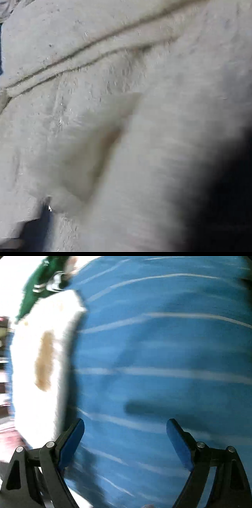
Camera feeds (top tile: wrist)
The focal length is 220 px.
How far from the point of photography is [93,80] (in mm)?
181

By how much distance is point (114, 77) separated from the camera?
16.8 centimetres

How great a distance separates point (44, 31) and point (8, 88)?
0.11 m

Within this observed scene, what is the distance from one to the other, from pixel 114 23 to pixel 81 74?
0.185ft

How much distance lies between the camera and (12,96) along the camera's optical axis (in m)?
0.29

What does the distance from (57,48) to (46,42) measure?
0.122 feet

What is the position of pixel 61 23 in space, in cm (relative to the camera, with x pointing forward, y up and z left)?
(23.9, 12.9, 7.3)

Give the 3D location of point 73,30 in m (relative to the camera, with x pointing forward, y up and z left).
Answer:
(0.219, 0.107, 0.053)

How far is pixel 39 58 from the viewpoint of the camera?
0.25 metres

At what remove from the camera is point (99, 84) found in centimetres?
17.5

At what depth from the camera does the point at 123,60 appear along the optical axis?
0.545ft

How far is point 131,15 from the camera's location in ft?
0.55

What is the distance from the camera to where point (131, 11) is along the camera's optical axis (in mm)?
166

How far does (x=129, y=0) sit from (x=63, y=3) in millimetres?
129

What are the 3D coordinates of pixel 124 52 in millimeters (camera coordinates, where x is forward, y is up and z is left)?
(168, 59, -1)

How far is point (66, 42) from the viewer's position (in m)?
0.22

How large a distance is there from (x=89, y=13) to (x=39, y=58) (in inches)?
3.58
